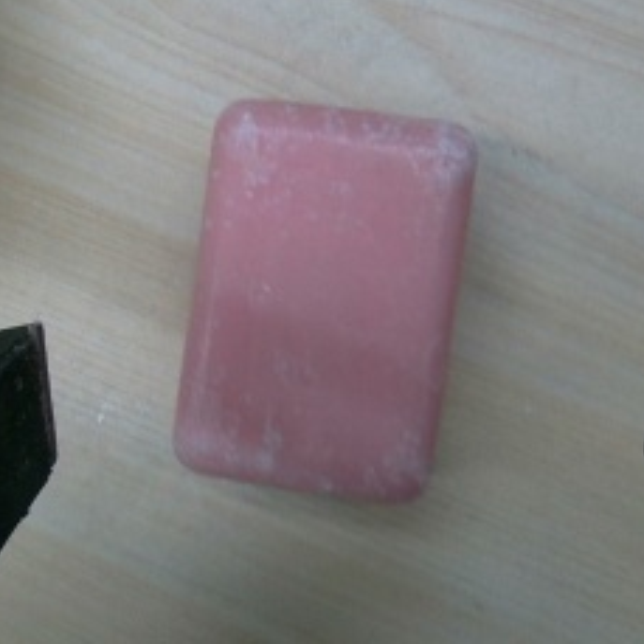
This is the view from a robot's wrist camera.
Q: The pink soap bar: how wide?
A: 5.0 centimetres
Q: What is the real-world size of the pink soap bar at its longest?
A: 7.4 centimetres
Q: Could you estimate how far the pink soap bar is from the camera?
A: 11.7 centimetres
